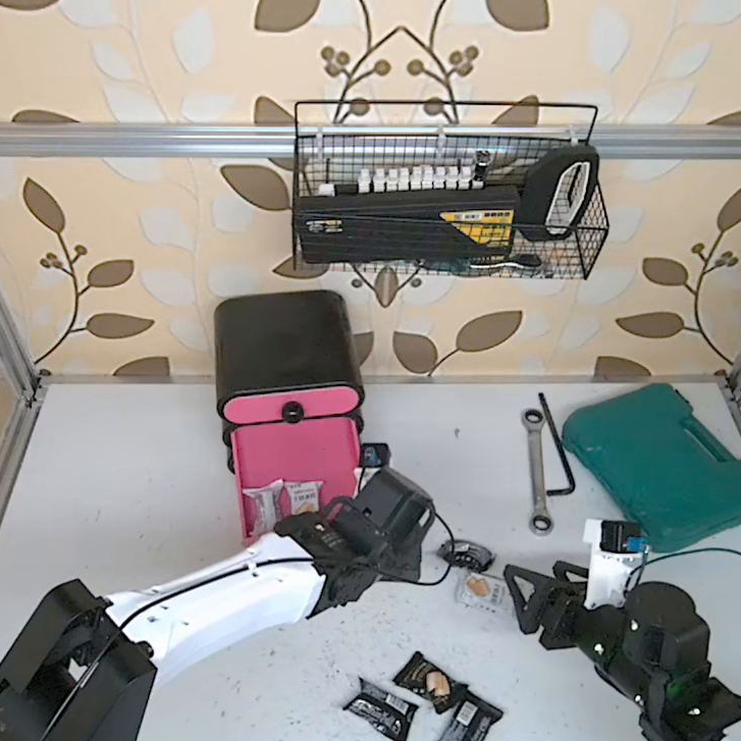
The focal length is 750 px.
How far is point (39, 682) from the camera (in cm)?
48.1
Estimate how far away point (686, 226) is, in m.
1.049
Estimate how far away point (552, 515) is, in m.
1.063
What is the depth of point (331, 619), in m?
0.969
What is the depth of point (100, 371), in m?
1.268
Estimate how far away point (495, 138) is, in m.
0.914
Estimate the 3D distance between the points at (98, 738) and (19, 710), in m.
0.071
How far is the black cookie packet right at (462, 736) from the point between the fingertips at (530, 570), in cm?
20.5
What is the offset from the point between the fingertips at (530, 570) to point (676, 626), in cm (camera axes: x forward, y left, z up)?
-21.4, -7.0, -1.5
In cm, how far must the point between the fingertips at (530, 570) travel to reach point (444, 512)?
23.2
